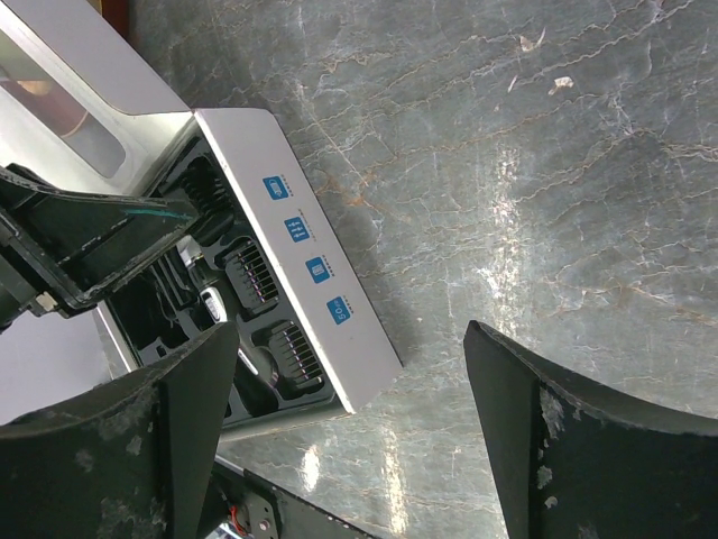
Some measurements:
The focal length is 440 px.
The range from the camera to point [127, 272] is 0.260 meters.
The estimated depth of point [233, 111] from the camera is 0.279 meters.
The estimated depth of point [106, 352] from the camera is 0.621 meters.
When point [212, 502] and point [99, 237] are compared by distance to the camera, the closer is point [99, 237].
The depth of point [230, 313] is 0.327 meters.
Relative to the camera, point [301, 35] sits at a depth of 0.274 meters.
The distance from point [99, 237] to point [230, 313] is 0.106 meters.
